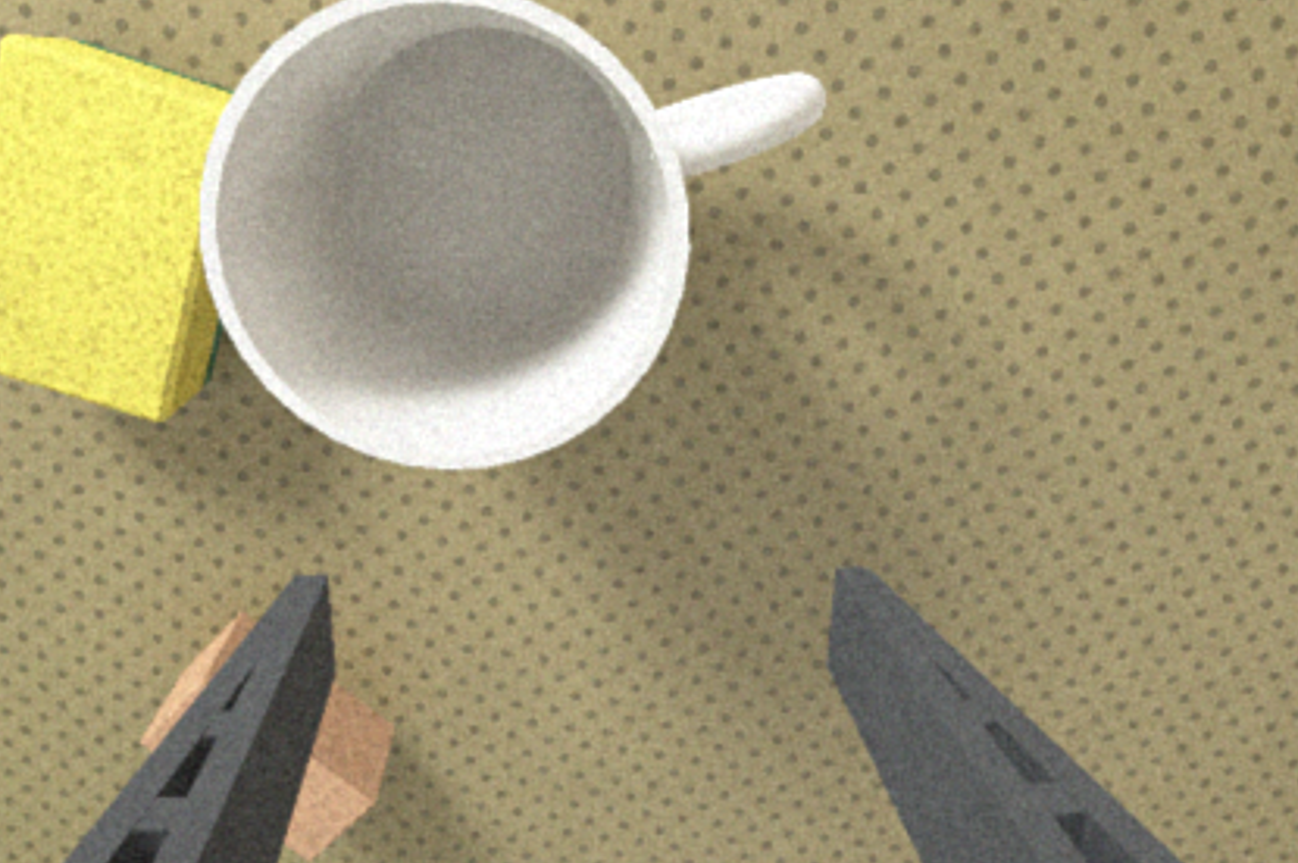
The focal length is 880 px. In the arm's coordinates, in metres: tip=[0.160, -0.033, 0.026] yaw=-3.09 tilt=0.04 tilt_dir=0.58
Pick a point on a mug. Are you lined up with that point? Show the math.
Mug: pixel (461, 220)
Where the gripper would land: (574, 423)
Error right in the image ~ -0.030 m
Error up in the image ~ 0.026 m
Image right, in the arm's axes = (cos(yaw), sin(yaw)) = (cos(-3.09), sin(-3.09)) = (-0.999, -0.052)
Image up, in the arm's axes = (-sin(yaw), cos(yaw)) = (0.052, -0.999)
Move = error right * image right + error up * image up = -0.030 * (-0.999, -0.052) + 0.026 * (0.052, -0.999) = (0.031, -0.024) m
New position = tip + move = (0.160, -0.033) + (0.031, -0.024) = (0.191, -0.057) m
Distance to move = sqrt(0.031**2 + (-0.024)**2) = 0.039 m
Lined up (within 0.02 m)? 0.039 >= 0.02, so no
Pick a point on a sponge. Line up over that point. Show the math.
Sponge: pixel (95, 229)
Where the gripper would land: (574, 423)
Error right in the image ~ -0.119 m
Error up in the image ~ 0.029 m
Image right, in the arm's axes = (cos(yaw), sin(yaw)) = (cos(-3.09), sin(-3.09)) = (-0.999, -0.052)
Image up, in the arm's axes = (-sin(yaw), cos(yaw)) = (0.052, -0.999)
Move = error right * image right + error up * image up = -0.119 * (-0.999, -0.052) + 0.029 * (0.052, -0.999) = (0.120, -0.023) m
New position = tip + move = (0.160, -0.033) + (0.120, -0.023) = (0.280, -0.056) m
Distance to move = sqrt(0.120**2 + (-0.023)**2) = 0.122 m
Lined up before the move (within 0.02 m)? 0.122 >= 0.02, so no
